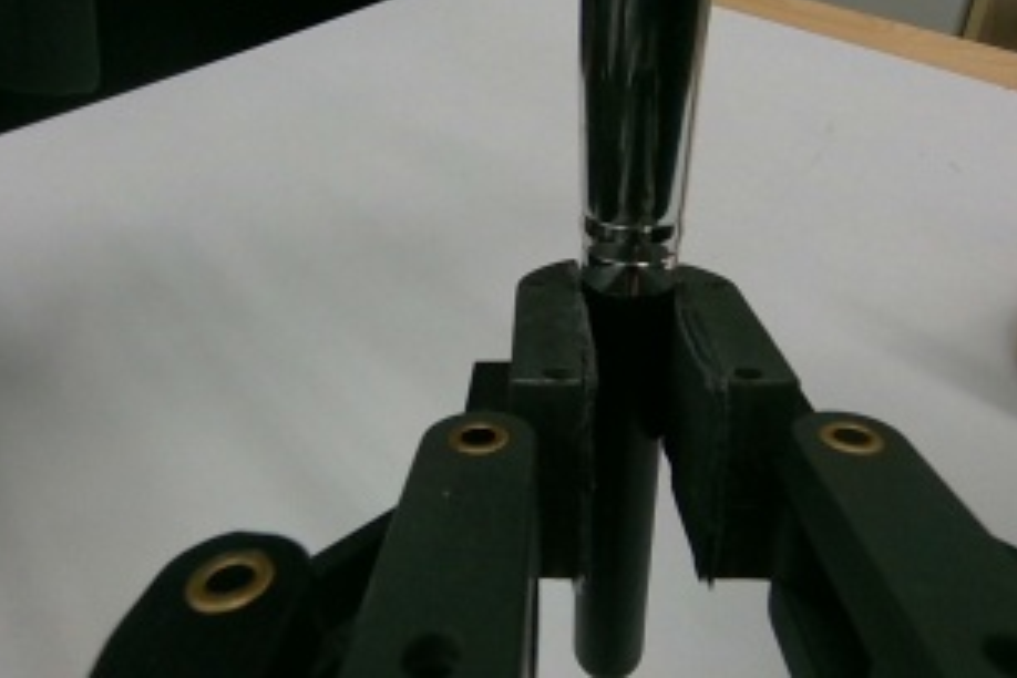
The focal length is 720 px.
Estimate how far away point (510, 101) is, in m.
0.416
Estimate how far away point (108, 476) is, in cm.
23.7
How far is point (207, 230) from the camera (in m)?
0.338
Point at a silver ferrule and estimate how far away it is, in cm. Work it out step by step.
Position in the image: (623, 234)
Edges: (582, 83), (695, 89)
Size in the image = sqrt((695 - 582)^2 + (89 - 83)^2) = 113 px
Real size ≈ 1.1 cm
Depth = focal length * real size / size in the image = 720 * 1.1 / 113 = 7.0 cm
